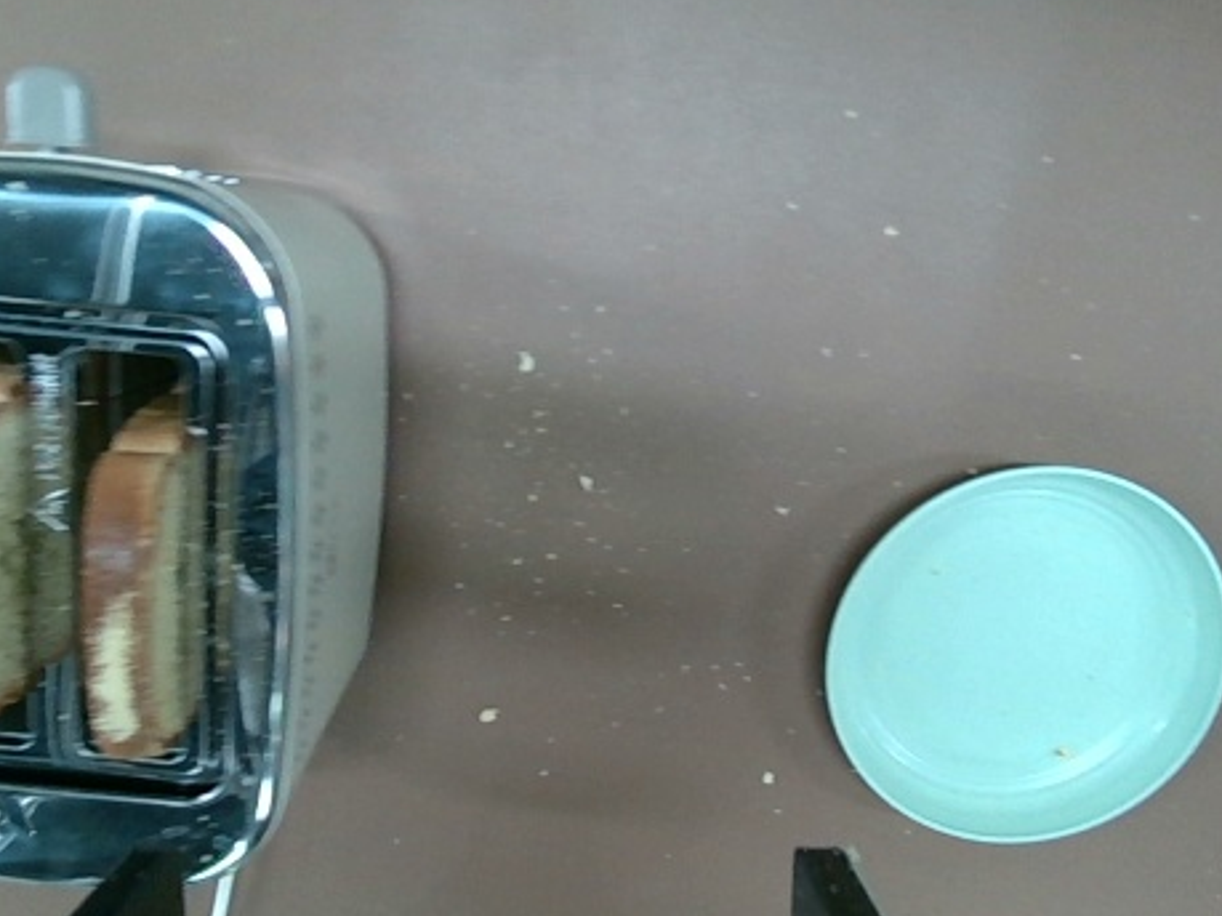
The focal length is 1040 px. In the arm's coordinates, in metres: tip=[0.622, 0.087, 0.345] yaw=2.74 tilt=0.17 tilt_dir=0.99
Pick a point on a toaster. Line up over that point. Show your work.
Toaster: pixel (126, 283)
Spot straight below the gripper: (556, 427)
Offset right in the image ~ -0.122 m
Offset up in the image ~ 0.084 m
Image right, in the arm's axes = (cos(yaw), sin(yaw)) = (cos(2.74), sin(2.74)) = (-0.920, 0.391)
Image up, in the arm's axes = (-sin(yaw), cos(yaw)) = (-0.391, -0.920)
Move = offset right * image right + offset up * image up = -0.122 * (-0.920, 0.391) + 0.084 * (-0.391, -0.920) = (0.079, -0.125) m
New position = tip + move = (0.622, 0.087) + (0.079, -0.125) = (0.701, -0.038) m
Length of the move = sqrt(0.079**2 + (-0.125)**2) = 0.148 m
Already lined up (within 0.02 m)? 0.148 >= 0.02, so no
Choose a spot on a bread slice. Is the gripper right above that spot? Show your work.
Bread slice: pixel (142, 523)
Spot straight below the gripper: (556, 427)
Offset right in the image ~ -0.109 m
Offset up in the image ~ 0.020 m (as if seen from straight overhead; perspective puts the point's pixel below the landing spot)
Image right, in the arm's axes = (cos(yaw), sin(yaw)) = (cos(2.74), sin(2.74)) = (-0.920, 0.391)
Image up, in the arm's axes = (-sin(yaw), cos(yaw)) = (-0.391, -0.920)
Move = offset right * image right + offset up * image up = -0.109 * (-0.920, 0.391) + 0.020 * (-0.391, -0.920) = (0.092, -0.061) m
New position = tip + move = (0.622, 0.087) + (0.092, -0.061) = (0.714, 0.026) m
Length of the move = sqrt(0.092**2 + (-0.061)**2) = 0.110 m
Lined up (within 0.02 m)? 0.110 >= 0.02, so no
